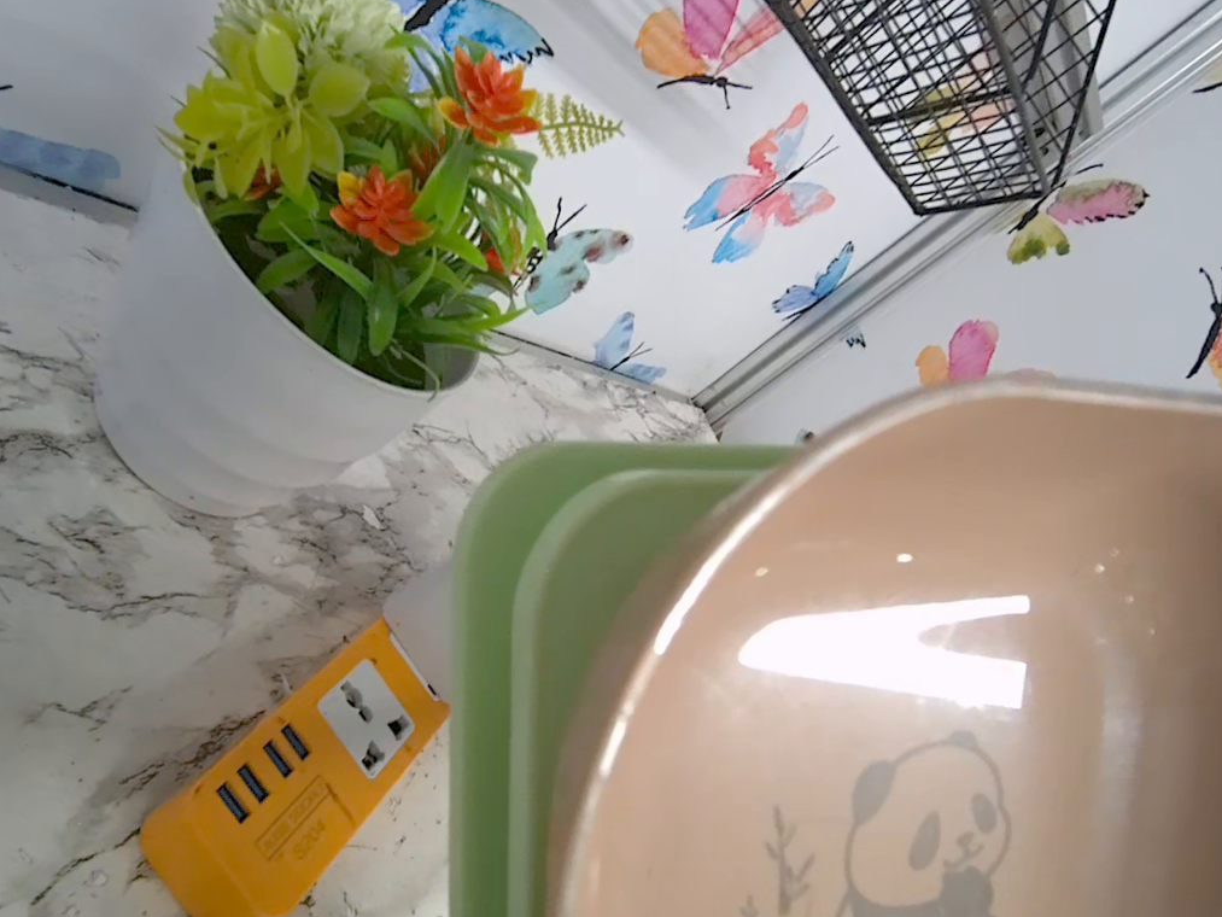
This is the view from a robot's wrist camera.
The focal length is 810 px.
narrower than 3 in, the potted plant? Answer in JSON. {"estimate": false}
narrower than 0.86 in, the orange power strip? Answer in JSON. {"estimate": false}
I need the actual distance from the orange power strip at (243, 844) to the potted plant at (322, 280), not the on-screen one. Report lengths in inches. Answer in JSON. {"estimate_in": 7}
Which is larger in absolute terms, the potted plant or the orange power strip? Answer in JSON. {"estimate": "potted plant"}
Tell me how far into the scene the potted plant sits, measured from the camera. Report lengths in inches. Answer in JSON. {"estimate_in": 10}
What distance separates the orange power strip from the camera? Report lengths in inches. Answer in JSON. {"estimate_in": 10}
